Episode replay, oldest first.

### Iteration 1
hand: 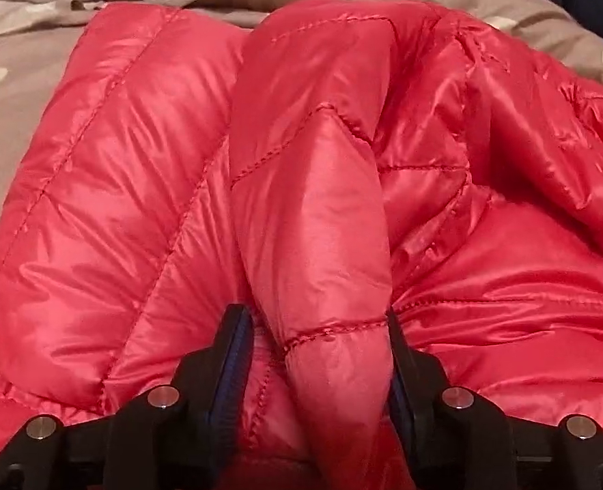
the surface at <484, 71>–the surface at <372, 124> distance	4.4 cm
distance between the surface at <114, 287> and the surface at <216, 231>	3.1 cm
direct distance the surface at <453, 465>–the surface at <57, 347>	9.3 cm
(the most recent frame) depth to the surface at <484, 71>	10.9 cm

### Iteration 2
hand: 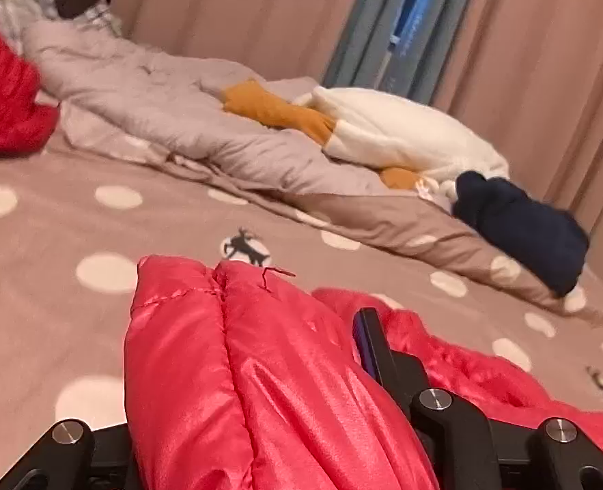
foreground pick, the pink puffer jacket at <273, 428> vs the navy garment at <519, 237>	the pink puffer jacket
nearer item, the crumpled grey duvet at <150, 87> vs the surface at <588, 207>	the crumpled grey duvet at <150, 87>
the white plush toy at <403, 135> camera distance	85.8 cm

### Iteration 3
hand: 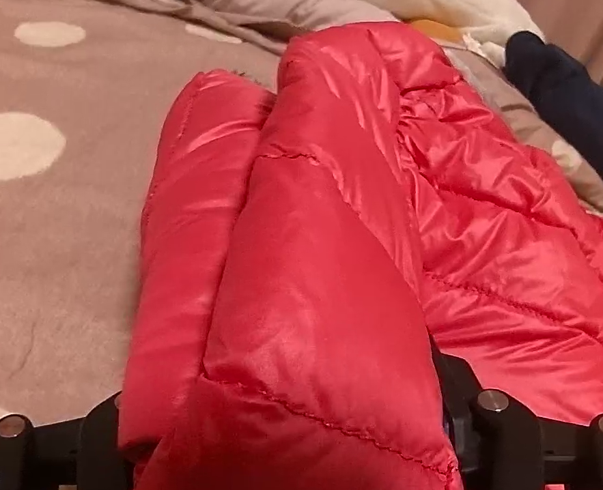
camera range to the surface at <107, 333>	13.9 cm
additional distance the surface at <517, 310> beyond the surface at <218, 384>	9.8 cm
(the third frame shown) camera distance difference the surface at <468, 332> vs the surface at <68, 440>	8.6 cm
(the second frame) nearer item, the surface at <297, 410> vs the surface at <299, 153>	the surface at <297, 410>
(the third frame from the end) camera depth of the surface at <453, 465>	6.3 cm
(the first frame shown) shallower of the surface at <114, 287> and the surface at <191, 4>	the surface at <114, 287>
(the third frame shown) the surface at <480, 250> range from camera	17.3 cm
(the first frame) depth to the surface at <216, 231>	11.1 cm
